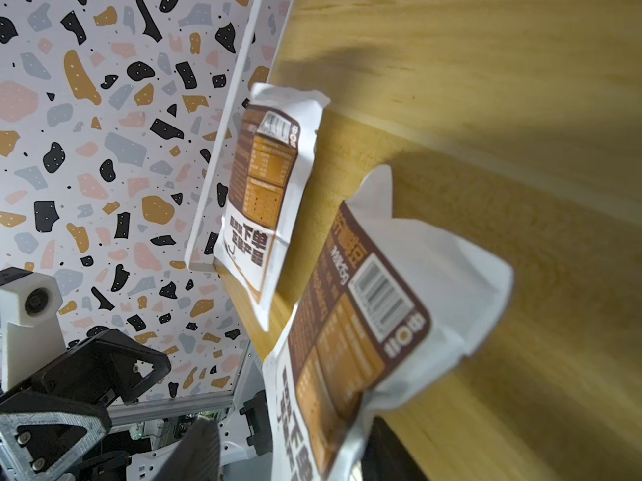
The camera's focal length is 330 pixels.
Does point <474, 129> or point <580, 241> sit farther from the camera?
point <474, 129>
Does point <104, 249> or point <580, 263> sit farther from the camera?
point <104, 249>
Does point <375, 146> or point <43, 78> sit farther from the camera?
point <43, 78>
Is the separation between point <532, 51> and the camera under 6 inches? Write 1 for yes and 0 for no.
1
